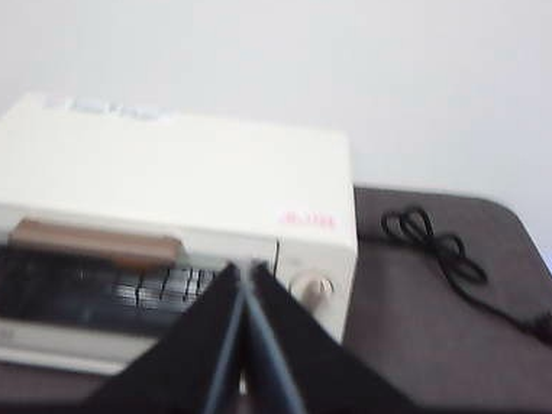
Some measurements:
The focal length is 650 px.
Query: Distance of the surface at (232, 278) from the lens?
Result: About 12.0 cm
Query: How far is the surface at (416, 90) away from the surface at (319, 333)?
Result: About 87.5 cm
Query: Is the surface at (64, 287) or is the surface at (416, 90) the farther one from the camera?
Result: The surface at (416, 90)
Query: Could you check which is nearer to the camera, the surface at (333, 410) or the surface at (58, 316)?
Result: The surface at (333, 410)
